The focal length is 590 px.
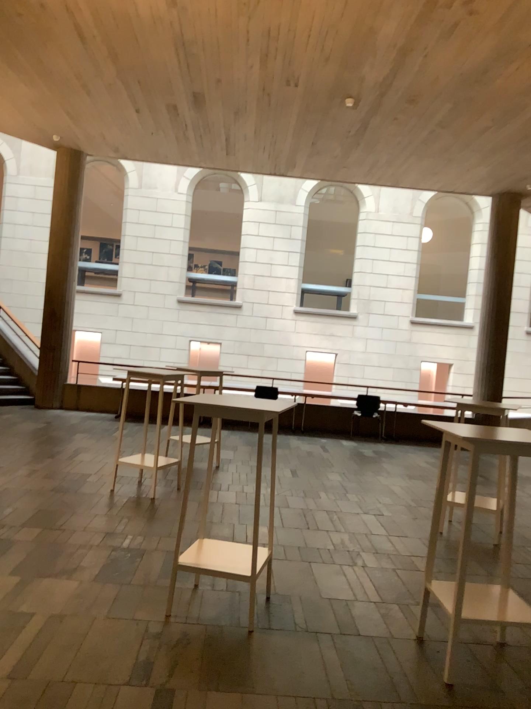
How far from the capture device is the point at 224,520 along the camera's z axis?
15.9 ft

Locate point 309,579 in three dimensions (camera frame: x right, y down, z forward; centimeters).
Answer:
(28, 147, 384)

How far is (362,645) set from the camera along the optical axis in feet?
9.94

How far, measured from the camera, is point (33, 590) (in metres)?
3.33

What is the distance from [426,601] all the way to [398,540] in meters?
1.45

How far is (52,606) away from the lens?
315 cm

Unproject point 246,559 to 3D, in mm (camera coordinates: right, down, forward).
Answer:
(-117, 1176, 3344)

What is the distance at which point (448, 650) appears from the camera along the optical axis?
2.69 m

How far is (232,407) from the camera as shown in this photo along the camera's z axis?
327 centimetres

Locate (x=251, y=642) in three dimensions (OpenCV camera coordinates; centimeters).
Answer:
(-8, 146, 296)

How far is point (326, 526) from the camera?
16.2 feet

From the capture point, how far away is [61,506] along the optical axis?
4.78 metres

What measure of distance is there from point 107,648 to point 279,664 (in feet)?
2.68

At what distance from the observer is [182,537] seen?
14.5ft
